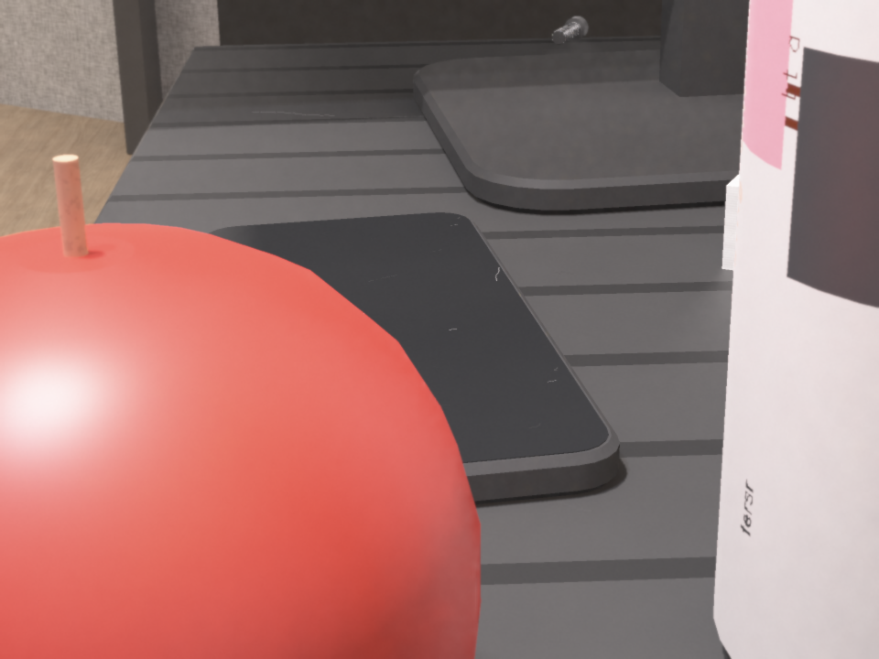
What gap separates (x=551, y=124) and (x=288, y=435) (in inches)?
13.57

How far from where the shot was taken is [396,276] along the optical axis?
0.354 meters

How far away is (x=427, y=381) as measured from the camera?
0.298m

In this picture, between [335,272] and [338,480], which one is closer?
[338,480]

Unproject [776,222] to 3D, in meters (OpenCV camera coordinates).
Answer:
(0.041, -0.013, 0.185)

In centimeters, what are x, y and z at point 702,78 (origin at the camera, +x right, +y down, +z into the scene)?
(8.7, -8.3, 50.7)

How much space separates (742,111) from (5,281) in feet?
1.216

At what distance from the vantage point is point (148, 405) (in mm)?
139

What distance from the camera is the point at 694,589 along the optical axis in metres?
0.241

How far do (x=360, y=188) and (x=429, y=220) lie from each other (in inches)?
2.45

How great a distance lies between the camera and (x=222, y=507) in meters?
0.137

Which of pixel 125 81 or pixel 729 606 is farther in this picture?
pixel 125 81

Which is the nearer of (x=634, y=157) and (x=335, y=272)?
(x=335, y=272)

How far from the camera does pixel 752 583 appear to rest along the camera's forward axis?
204 mm

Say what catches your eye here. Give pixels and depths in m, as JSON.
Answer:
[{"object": "bolt", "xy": [570, 30], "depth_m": 0.640}]

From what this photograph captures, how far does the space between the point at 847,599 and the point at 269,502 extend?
84mm

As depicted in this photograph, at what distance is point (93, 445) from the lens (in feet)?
0.446

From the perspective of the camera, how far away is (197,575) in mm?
135
